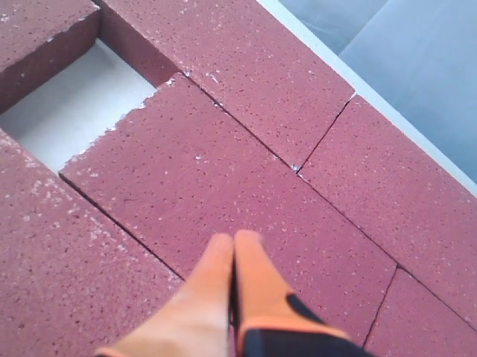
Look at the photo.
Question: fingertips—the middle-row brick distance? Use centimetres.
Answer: About 15.0 cm

